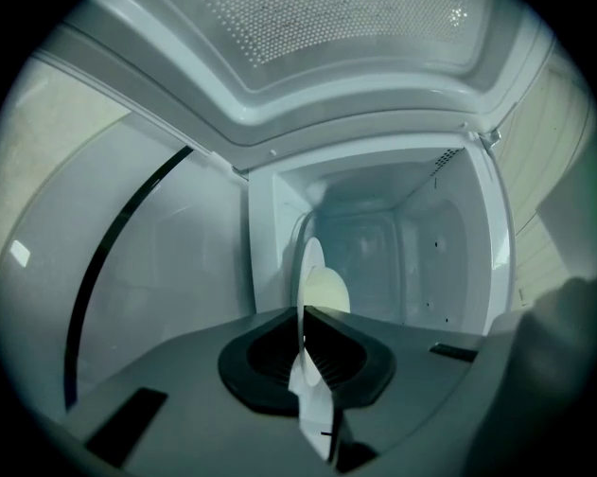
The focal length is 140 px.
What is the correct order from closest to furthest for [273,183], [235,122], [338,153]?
[235,122] < [338,153] < [273,183]

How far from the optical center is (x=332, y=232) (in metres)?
0.349

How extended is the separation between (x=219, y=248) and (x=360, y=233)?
0.308 meters

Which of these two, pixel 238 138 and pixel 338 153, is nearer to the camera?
pixel 238 138

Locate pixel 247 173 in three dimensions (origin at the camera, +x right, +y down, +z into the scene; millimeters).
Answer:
(-51, -64, 131)

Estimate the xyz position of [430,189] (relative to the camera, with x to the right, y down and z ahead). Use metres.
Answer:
(0.172, -0.063, 0.141)

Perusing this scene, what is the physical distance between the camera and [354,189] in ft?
0.745

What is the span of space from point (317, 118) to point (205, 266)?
0.133 metres

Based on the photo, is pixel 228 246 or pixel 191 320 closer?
pixel 191 320

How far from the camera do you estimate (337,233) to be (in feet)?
1.137

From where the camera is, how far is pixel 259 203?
12.9 centimetres

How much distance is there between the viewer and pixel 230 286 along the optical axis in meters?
0.122

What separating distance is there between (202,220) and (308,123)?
0.107 metres

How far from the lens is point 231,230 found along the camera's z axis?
13.2 cm

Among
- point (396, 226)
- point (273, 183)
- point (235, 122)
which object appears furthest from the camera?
point (396, 226)

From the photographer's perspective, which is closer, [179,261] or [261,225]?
[179,261]

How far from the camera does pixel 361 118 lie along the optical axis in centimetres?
7.3

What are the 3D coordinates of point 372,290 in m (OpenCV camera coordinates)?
(0.181, 0.127, 0.318)

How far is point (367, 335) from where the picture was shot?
53mm

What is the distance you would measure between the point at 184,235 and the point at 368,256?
13.73 inches

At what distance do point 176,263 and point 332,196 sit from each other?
0.788 ft

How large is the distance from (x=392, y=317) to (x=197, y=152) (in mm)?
460

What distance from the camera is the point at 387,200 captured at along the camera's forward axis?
0.857ft
